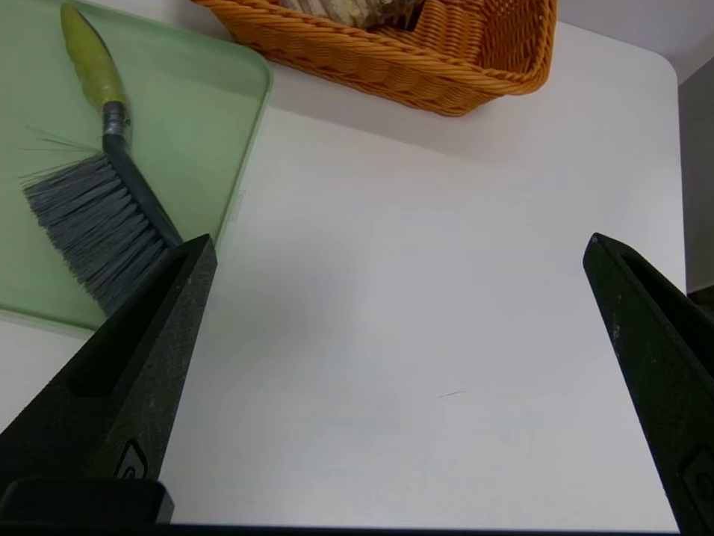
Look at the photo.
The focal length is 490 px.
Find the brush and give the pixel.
(99,216)
